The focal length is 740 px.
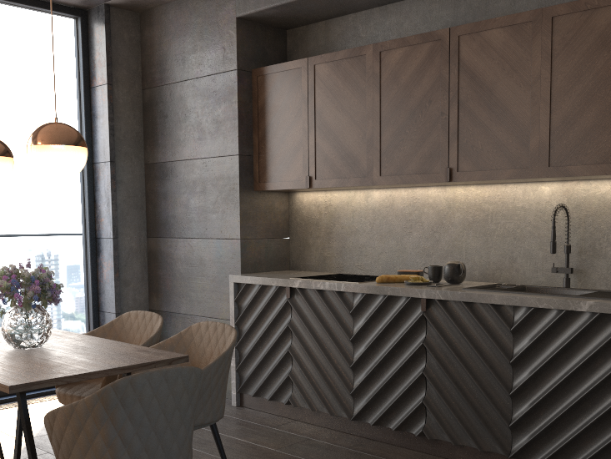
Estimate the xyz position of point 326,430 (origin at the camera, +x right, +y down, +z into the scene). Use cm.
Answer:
(13, 128, 463)

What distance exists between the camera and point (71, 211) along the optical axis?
6020mm

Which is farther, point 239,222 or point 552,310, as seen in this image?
point 239,222

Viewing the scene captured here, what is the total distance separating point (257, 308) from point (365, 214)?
100 centimetres

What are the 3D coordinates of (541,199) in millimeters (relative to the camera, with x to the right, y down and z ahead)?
(1359, -176, 4209)

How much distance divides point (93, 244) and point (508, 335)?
12.0ft

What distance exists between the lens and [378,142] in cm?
461

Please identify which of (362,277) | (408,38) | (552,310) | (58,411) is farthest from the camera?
(362,277)

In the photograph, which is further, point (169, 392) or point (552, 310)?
point (552, 310)

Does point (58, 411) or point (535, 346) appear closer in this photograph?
point (58, 411)

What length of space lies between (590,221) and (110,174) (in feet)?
12.1

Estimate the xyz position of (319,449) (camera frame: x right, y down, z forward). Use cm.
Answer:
(8, 129, 424)

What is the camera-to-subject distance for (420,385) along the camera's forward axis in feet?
13.6

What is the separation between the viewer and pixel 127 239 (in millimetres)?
6069

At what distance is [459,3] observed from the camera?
460 centimetres

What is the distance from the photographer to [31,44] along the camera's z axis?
5.81 m

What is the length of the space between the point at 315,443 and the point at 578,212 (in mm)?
2036

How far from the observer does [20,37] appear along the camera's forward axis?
5.76 metres

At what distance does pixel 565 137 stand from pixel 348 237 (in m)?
1.91

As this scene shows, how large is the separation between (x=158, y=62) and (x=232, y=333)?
3.15 metres

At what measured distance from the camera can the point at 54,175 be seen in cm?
310

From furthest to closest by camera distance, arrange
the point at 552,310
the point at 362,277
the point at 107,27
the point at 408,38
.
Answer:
the point at 107,27
the point at 362,277
the point at 408,38
the point at 552,310

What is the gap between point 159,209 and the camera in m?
6.06
